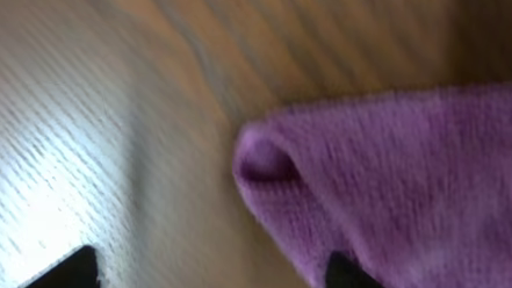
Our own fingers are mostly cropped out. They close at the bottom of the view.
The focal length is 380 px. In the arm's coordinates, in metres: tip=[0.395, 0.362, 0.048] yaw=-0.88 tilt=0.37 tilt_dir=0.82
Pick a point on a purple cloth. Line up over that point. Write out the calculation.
Purple cloth: at (426, 181)
Where the gripper would land: (217, 216)
Gap right in the picture ≈ 0.076 m
Gap up in the picture ≈ 0.018 m
Picture right, in the arm's axes = (cos(yaw), sin(yaw)) = (cos(-0.88), sin(-0.88)) = (0.637, -0.771)
Picture up, in the arm's axes = (-sin(yaw), cos(yaw)) = (0.771, 0.637)
Move = gap right * picture right + gap up * picture up = 0.076 * (0.637, -0.771) + 0.018 * (0.771, 0.637) = (0.062, -0.047) m
New position = tip + move = (0.395, 0.362) + (0.062, -0.047) = (0.457, 0.315) m
Length of the move = sqrt(0.062^2 + (-0.047)^2) = 0.078 m
Lined up already (within 0.02 m)? 0.078 >= 0.02, so no
